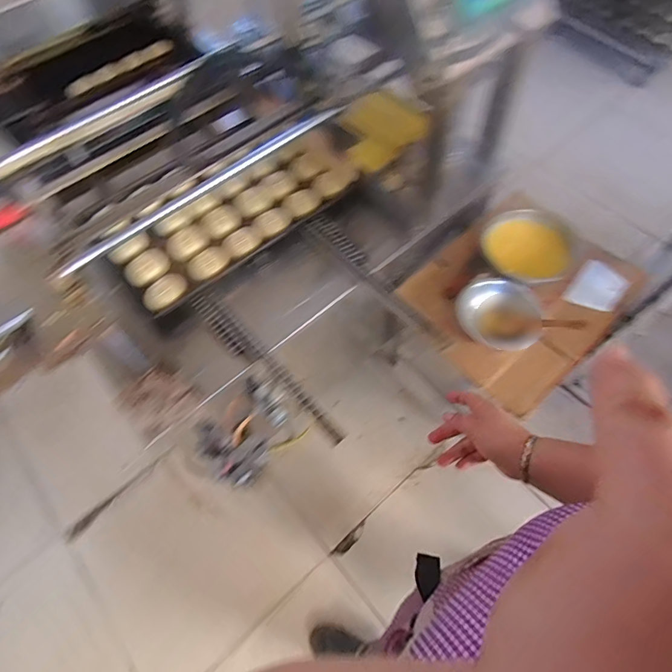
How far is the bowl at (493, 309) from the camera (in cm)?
100.8
